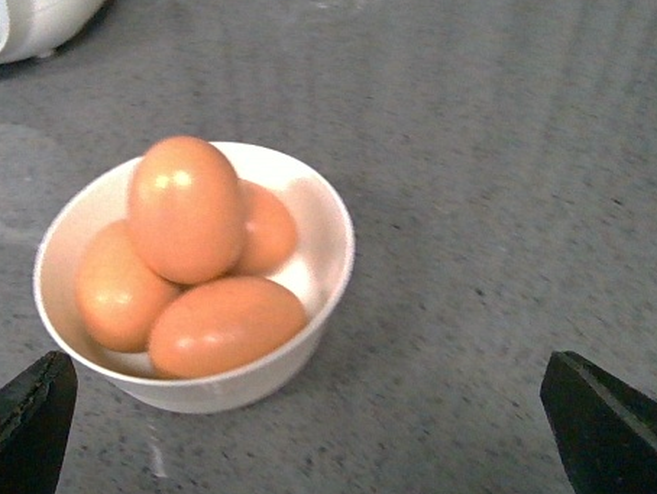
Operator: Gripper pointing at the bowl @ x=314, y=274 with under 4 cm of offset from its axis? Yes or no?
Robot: No.
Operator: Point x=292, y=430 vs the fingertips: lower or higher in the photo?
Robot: Lower.
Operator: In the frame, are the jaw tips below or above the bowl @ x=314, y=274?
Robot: Below.
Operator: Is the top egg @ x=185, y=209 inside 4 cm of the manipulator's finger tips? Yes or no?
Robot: No.
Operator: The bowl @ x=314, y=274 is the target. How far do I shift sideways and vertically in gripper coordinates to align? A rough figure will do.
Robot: Right by 0.02 m and down by 0.06 m.
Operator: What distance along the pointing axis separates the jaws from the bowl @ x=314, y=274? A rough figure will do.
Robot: About 0.12 m.
